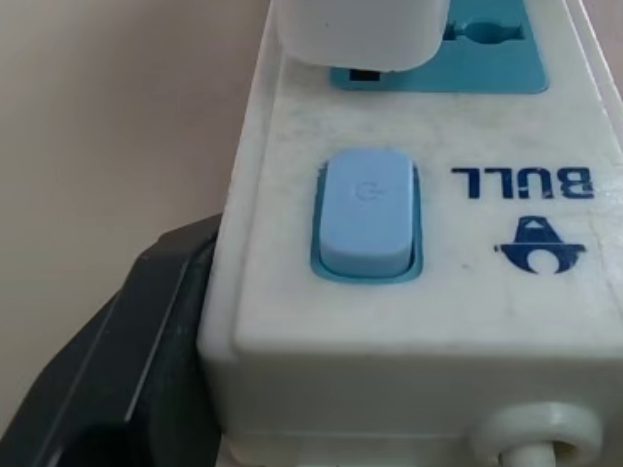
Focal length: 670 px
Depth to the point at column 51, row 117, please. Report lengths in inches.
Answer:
Somewhere near 5.7 in.
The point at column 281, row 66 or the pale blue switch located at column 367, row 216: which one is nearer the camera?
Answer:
The pale blue switch located at column 367, row 216, I think.
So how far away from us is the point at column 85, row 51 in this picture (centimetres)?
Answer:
Maybe 15.9 cm.
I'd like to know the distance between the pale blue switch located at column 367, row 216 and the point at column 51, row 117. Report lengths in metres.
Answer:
~0.093 m
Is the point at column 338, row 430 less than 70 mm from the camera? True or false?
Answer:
False.
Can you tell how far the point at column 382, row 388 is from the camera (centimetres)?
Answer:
Around 7.7 cm.
